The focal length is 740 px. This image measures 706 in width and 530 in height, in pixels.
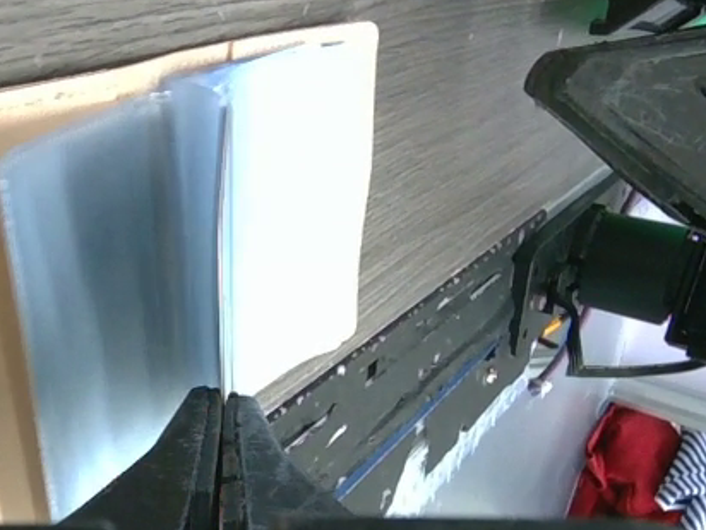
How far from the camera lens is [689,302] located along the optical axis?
0.456 meters

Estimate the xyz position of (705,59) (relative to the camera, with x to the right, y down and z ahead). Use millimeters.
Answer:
(90, -53, 215)

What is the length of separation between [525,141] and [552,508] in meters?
0.469

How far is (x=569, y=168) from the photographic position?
1.557 feet

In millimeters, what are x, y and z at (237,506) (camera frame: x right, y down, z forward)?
(-13, 27, 82)

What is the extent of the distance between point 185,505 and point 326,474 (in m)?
0.219

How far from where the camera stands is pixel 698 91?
0.217 m

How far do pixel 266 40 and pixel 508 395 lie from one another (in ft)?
1.121

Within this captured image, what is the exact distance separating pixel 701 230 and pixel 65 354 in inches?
7.52

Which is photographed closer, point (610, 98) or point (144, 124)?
point (144, 124)

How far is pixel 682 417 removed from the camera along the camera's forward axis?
0.816 meters

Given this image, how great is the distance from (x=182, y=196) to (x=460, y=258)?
0.207 metres

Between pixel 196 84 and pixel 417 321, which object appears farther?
pixel 417 321

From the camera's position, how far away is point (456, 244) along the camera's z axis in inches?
13.75

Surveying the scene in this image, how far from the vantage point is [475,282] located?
0.387 metres

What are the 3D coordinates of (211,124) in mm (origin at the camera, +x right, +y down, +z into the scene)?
(-33, -32, 171)

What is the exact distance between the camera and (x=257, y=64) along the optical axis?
0.187m

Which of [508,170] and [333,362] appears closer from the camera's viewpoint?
[333,362]

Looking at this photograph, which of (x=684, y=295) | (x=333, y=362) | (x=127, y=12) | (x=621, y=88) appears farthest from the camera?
(x=684, y=295)

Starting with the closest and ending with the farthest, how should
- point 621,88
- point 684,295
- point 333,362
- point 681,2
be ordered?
1. point 621,88
2. point 333,362
3. point 681,2
4. point 684,295

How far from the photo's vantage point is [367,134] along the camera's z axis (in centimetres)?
25.0

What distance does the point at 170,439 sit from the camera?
107 mm
